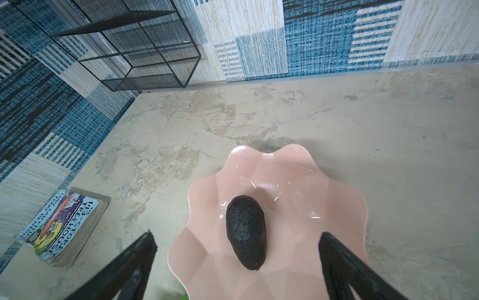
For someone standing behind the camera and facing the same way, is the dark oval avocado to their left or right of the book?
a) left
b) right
b
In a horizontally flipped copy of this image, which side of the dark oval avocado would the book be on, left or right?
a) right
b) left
a
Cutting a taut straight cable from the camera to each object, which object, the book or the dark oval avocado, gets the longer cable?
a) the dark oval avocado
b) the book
b
